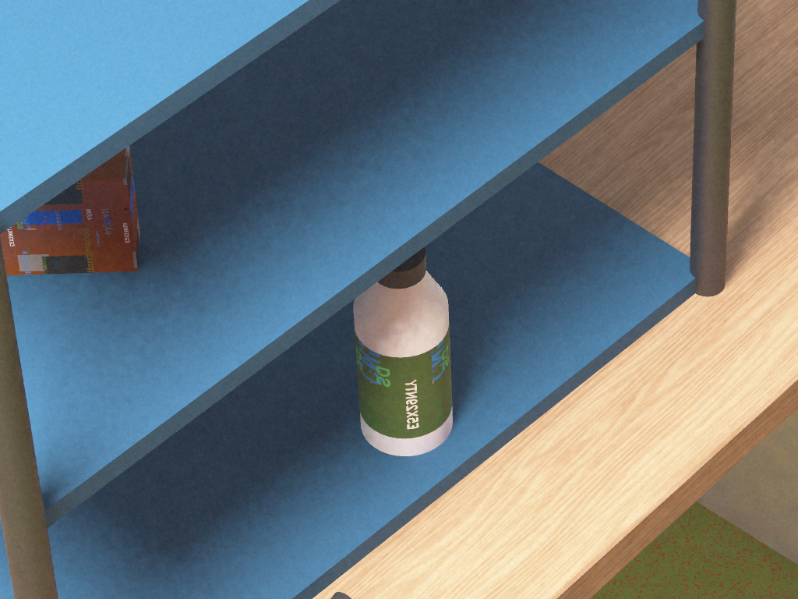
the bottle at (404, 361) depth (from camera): 1.98m.
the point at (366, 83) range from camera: 1.96m.
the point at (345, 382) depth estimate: 2.08m.
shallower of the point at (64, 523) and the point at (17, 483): The point at (17, 483).
